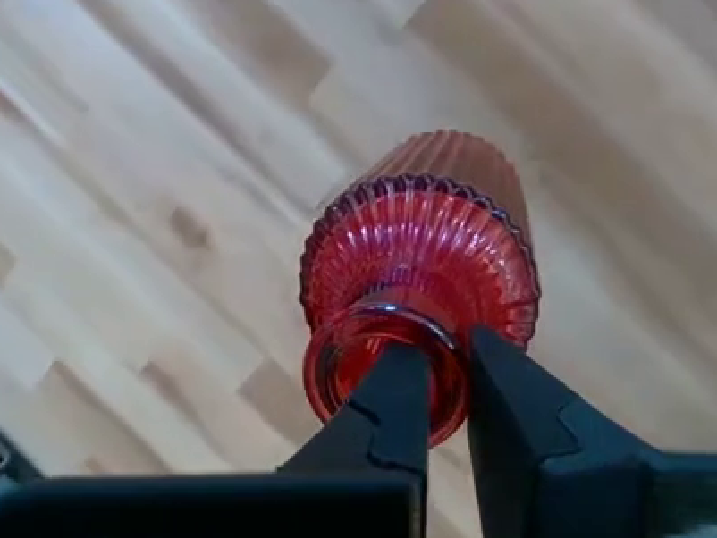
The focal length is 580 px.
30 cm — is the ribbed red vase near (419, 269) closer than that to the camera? Yes.
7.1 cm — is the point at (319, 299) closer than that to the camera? No.
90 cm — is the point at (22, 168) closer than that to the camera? Yes.
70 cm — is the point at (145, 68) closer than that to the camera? Yes.
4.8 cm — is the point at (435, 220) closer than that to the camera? No.
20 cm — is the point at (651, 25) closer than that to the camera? No.
